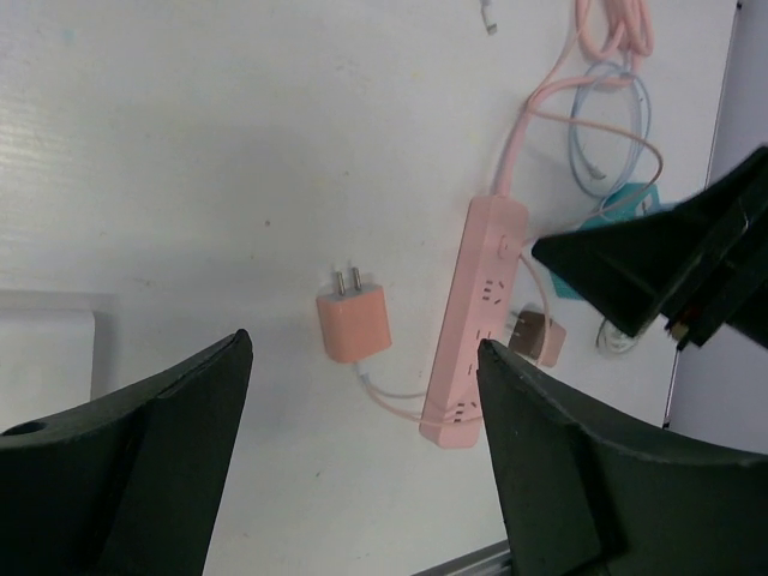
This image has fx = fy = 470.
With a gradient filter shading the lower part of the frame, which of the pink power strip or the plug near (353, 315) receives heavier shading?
The plug
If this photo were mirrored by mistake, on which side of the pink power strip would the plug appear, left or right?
Right
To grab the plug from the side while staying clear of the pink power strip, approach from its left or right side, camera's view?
Left
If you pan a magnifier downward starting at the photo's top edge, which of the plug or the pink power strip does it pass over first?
The pink power strip
